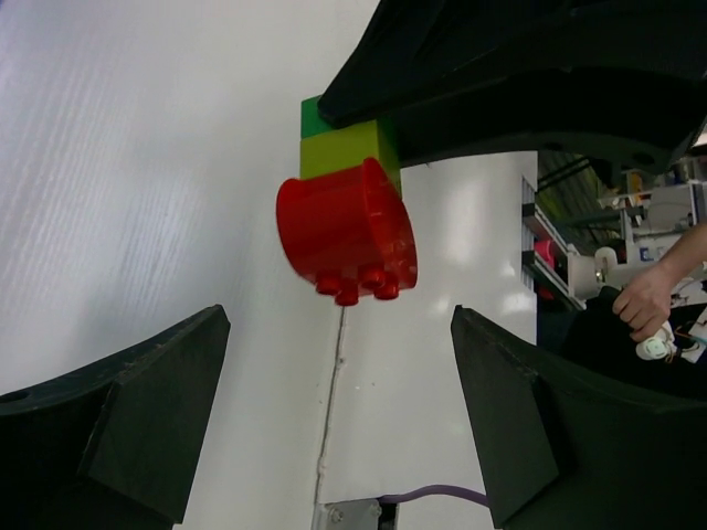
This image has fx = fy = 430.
How far forward of the tool tip is the yellow-green brick, along the tool axis in cm?
Answer: 5.4
Gripper pointing at the yellow-green brick with under 1.4 cm of offset from its axis?
Answer: no
